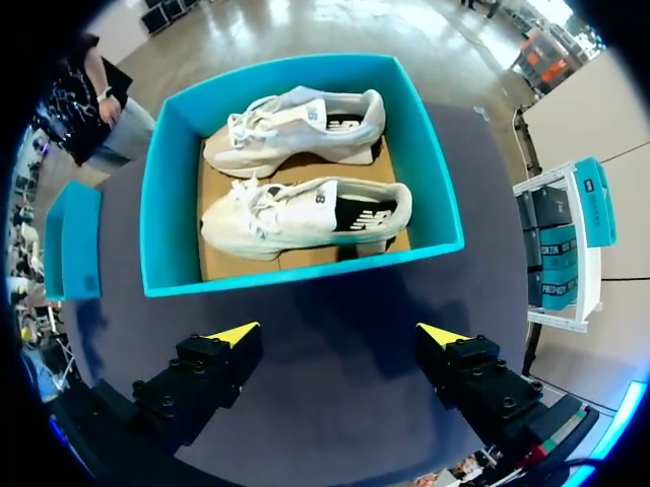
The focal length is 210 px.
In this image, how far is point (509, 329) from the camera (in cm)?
34.3

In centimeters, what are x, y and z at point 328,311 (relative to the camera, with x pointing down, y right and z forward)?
(9.8, -1.7, 32.4)

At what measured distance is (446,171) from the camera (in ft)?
0.677

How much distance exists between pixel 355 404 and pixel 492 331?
1.017 ft

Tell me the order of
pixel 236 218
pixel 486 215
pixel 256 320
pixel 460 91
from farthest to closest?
1. pixel 460 91
2. pixel 486 215
3. pixel 256 320
4. pixel 236 218

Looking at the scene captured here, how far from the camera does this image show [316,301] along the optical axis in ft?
1.061

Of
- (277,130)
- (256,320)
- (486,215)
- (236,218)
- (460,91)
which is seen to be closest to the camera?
(277,130)

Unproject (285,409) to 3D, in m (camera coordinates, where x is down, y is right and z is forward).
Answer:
(0.295, -0.098, 0.304)

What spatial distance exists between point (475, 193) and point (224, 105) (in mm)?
493

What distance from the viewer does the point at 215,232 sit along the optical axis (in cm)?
25.7

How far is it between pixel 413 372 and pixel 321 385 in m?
0.166

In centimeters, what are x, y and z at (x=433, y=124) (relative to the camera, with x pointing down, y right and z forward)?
(-26.6, 19.9, 36.7)

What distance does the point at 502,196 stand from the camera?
0.366 meters

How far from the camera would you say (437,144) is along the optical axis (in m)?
0.208

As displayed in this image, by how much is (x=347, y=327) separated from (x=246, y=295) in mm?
171

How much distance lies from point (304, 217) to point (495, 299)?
40.1 cm

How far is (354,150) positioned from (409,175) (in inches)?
3.54

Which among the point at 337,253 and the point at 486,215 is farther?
the point at 486,215

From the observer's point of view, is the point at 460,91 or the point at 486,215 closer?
the point at 486,215

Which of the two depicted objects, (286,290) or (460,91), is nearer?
(286,290)

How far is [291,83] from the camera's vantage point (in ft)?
0.824

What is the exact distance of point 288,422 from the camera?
11.85 inches

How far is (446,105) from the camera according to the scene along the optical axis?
376mm
